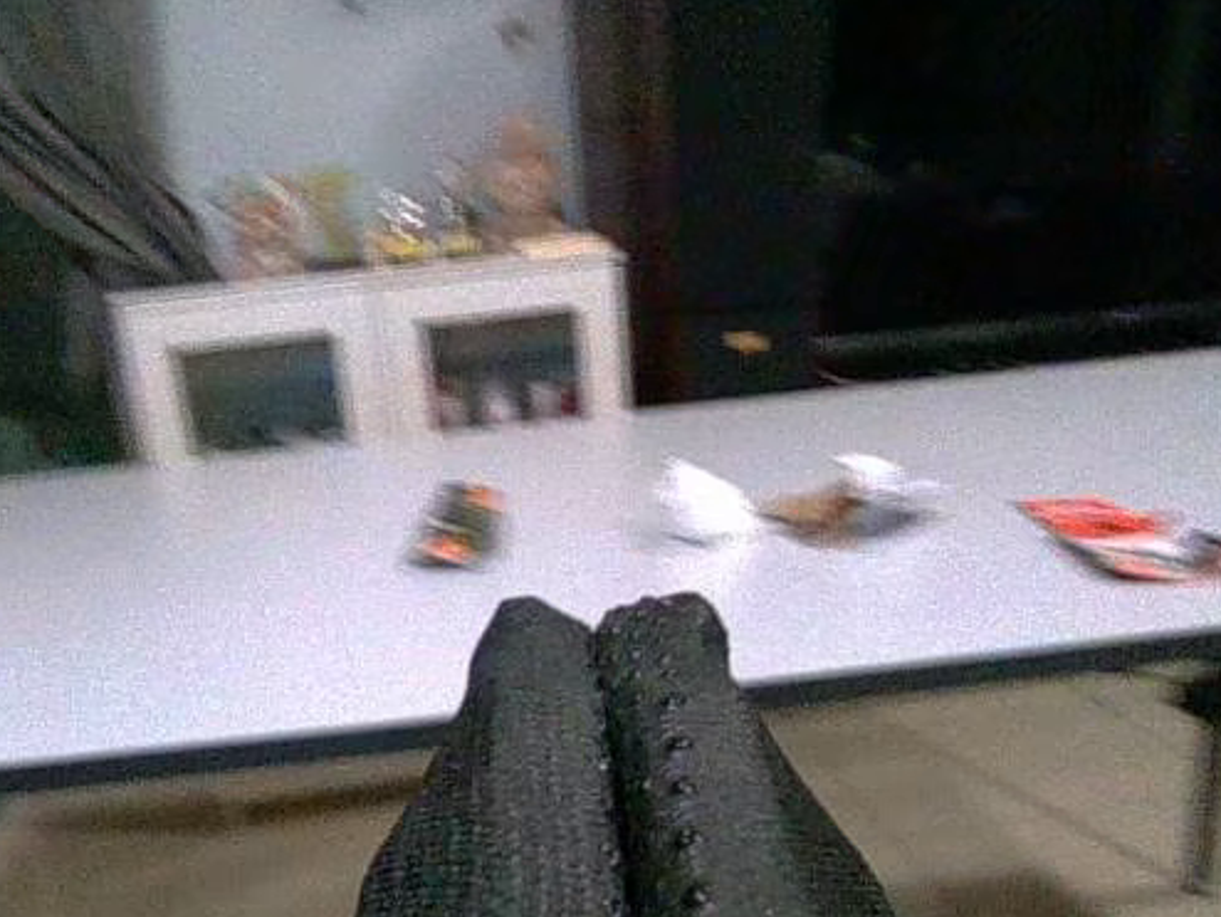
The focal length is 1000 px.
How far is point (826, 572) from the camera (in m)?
0.575
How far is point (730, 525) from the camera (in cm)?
65.9
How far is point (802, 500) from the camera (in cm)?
70.1
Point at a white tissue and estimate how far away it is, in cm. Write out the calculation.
Position in the image: (705, 507)
Endpoints: (657, 489), (758, 530)
Apparent span = √((758 − 657)² + (530 − 489)²) = 109 px
Physical span ≈ 7.2 cm
Depth = focal length × physical span / apparent span = 1000 × 7.2 / 109 = 66.1 cm
